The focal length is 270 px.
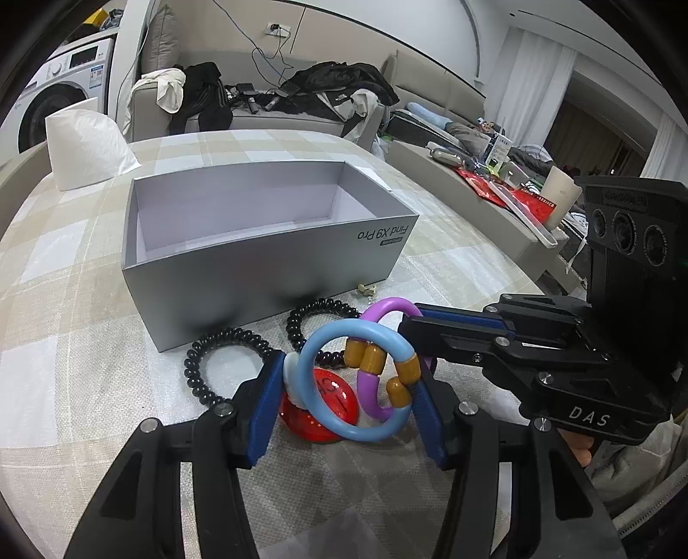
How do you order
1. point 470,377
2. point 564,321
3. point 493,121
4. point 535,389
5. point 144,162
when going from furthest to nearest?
point 493,121 > point 144,162 > point 470,377 > point 564,321 > point 535,389

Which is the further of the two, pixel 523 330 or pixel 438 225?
pixel 438 225

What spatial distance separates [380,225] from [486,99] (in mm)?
3867

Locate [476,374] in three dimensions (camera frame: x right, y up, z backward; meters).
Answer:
(0.099, -0.060, -0.175)

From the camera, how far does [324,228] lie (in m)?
0.134

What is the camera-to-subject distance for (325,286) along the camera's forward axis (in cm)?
17.4

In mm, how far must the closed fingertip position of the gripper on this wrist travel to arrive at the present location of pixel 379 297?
84

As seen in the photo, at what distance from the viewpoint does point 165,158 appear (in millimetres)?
291

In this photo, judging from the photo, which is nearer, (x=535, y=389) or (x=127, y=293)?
(x=535, y=389)

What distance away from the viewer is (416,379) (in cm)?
9.5

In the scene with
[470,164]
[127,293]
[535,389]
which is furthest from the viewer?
[470,164]

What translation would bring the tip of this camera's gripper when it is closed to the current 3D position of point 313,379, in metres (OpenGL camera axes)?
(-0.012, 0.001, 0.029)

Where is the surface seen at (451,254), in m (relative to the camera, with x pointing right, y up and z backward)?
(0.126, 0.047, -0.292)

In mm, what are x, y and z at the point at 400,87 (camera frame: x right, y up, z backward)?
(487, 1780, -1743)

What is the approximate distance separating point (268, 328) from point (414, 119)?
2198 mm

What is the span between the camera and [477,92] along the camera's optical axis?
7.231 feet

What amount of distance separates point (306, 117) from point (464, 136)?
3.795ft

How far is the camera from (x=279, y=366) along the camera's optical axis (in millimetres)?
105

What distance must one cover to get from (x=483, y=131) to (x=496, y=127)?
0.669ft

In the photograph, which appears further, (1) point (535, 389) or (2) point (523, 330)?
(2) point (523, 330)

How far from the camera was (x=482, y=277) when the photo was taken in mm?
277

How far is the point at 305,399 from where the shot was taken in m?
0.102

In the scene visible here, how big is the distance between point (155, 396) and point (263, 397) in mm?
75

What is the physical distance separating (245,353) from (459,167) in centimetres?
50.2

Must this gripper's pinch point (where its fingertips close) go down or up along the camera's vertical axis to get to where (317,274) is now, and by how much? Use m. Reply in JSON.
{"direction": "up", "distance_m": 0.046}

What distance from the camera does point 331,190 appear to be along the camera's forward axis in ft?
0.783

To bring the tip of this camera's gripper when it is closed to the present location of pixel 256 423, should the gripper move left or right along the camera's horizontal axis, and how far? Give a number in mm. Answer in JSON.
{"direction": "left", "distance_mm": 27}
